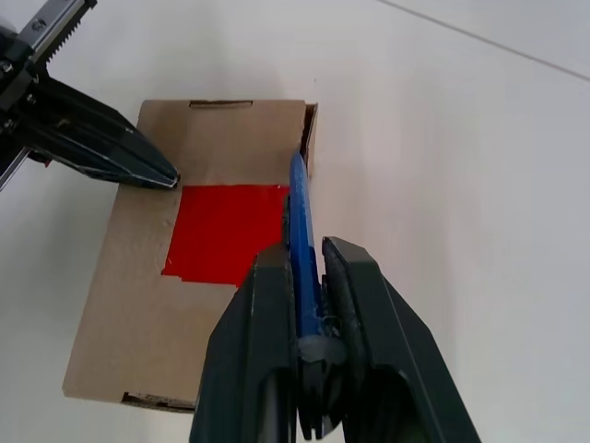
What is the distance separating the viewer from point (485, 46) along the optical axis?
261 mm

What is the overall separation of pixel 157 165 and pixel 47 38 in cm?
6.6

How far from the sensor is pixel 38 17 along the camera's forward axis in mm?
143

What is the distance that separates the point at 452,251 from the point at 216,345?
18.3cm

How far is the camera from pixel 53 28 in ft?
0.48

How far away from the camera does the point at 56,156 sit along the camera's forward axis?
158 mm

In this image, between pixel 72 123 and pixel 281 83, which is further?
pixel 281 83

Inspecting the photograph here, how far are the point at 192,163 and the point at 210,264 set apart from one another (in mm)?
51

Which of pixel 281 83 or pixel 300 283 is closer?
pixel 300 283

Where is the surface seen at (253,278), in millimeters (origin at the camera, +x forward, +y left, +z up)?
(72, 7, -11)

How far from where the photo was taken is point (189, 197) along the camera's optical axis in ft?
0.53

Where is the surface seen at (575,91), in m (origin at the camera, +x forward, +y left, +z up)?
(0.240, -0.195, 0.088)

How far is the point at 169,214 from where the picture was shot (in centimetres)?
16.0

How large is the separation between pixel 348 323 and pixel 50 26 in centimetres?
16.5

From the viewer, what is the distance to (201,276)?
146mm

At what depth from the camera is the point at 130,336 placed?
141 millimetres

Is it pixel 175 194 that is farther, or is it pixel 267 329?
pixel 175 194

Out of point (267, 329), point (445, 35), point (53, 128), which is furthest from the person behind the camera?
point (445, 35)

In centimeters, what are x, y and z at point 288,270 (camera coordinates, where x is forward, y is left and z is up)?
(7.4, 0.0, -1.0)

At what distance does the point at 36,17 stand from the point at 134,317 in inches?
5.01

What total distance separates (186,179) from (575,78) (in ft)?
0.89

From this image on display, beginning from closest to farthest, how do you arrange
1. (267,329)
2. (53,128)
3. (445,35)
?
(267,329) → (53,128) → (445,35)

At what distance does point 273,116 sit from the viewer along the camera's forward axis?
6.70 inches
